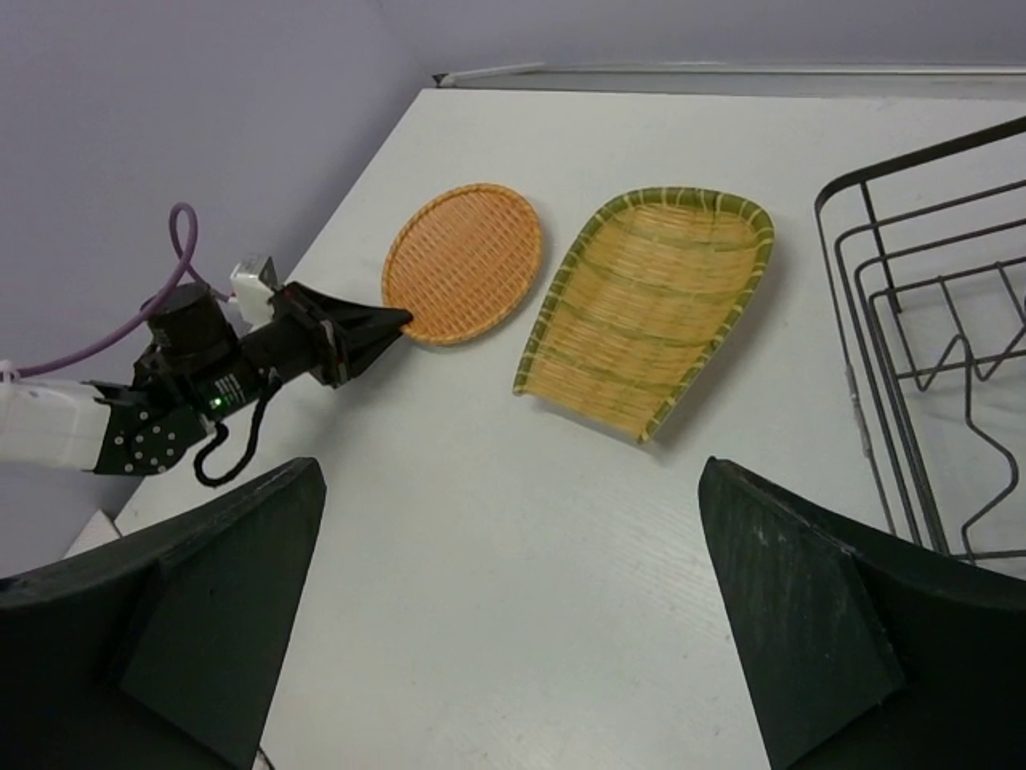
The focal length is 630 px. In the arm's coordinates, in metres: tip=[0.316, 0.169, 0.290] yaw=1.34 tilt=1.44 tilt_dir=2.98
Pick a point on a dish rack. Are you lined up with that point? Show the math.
Dish rack: pixel (938, 449)
Where the gripper would land if it went straight down: (749, 656)
Gap right in the picture ≈ 0.128 m
Gap up in the picture ≈ 0.100 m
Picture right, in the arm's axes = (cos(yaw), sin(yaw)) = (cos(1.34), sin(1.34)) = (0.229, 0.973)
Picture up, in the arm's axes = (-sin(yaw), cos(yaw)) = (-0.973, 0.229)
Move = gap right × picture right + gap up × picture up = 0.128 × (0.229, 0.973) + 0.100 × (-0.973, 0.229) = (-0.068, 0.147) m
Target = tip + move = (0.316, 0.169) + (-0.068, 0.147) = (0.248, 0.316) m
Distance to move = √((-0.068)² + 0.147²) = 0.162 m
Lined up (within 0.02 m)? 0.162 ≥ 0.02, so no
